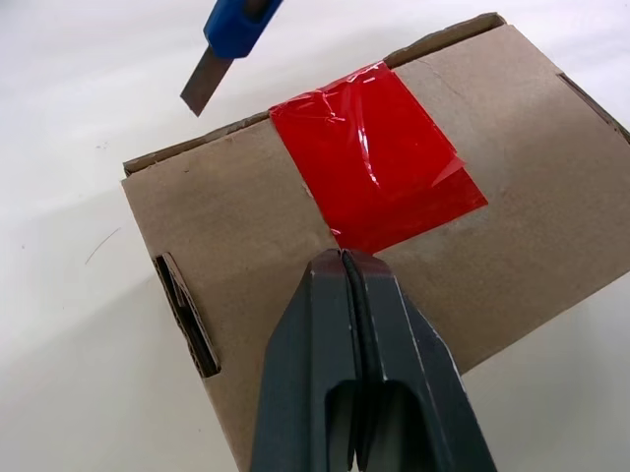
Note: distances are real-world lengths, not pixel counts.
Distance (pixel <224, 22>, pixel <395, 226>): 6.8cm
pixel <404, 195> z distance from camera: 10.8cm
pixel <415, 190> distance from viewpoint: 10.8cm
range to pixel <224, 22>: 9.7cm
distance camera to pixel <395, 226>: 10.4cm
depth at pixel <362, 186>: 10.9cm
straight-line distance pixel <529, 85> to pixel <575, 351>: 8.7cm
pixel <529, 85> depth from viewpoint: 12.1cm
